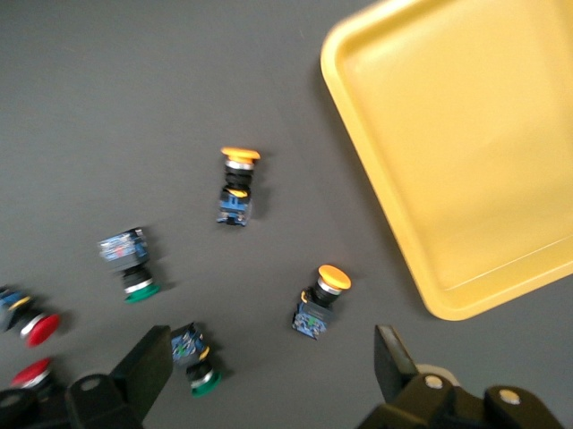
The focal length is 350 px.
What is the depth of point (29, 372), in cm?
42.6
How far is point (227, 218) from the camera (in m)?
0.360
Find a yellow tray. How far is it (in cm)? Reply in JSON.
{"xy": [452, 89], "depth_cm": 35.9}
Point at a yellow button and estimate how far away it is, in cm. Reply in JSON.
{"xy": [333, 276], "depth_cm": 38.1}
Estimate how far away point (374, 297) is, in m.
0.412
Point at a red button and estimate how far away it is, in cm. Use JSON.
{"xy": [45, 328], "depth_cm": 40.4}
